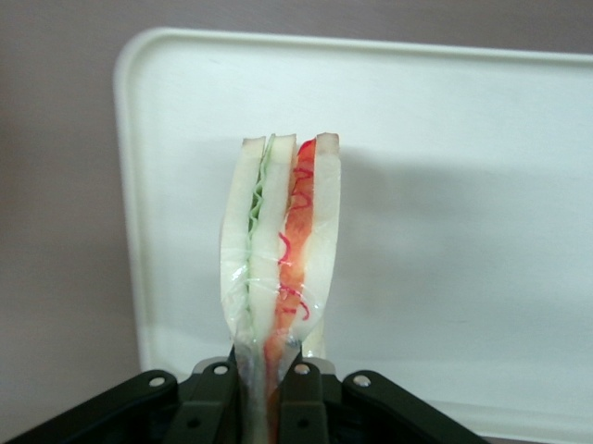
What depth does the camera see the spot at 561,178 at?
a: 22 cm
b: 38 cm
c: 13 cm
a

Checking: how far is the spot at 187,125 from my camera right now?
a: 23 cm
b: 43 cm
a

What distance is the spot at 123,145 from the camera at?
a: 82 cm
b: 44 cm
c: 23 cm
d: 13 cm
c

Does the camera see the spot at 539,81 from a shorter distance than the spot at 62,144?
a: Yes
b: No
a

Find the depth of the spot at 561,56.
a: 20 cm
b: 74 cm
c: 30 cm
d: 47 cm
a

